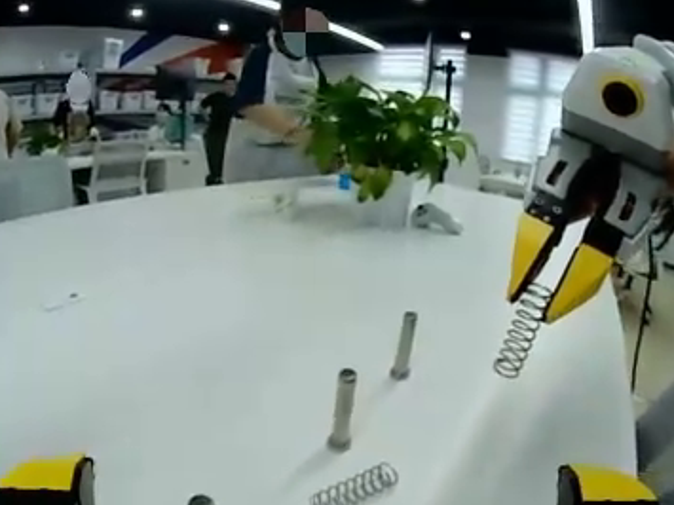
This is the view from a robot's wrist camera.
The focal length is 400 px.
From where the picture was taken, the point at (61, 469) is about 7.5 cm away.
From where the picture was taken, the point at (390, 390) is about 31.1 cm away.
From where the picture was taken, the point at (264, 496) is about 19.8 cm away.
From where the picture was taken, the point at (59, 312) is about 37.7 cm away.
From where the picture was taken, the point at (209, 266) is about 56.0 cm away.
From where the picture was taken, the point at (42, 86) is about 346.5 cm away.
